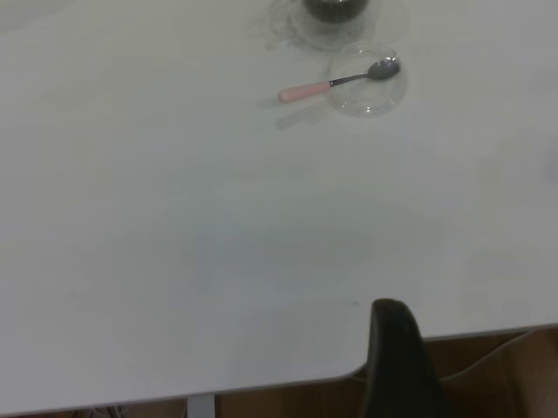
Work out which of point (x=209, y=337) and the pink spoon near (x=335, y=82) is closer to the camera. Closer: point (x=209, y=337)
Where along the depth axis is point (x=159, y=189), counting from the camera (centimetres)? 53.0 cm.
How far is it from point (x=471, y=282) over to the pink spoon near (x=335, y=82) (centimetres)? Around 24.8 cm.
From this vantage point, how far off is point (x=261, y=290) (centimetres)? The depth is 48.0 cm.
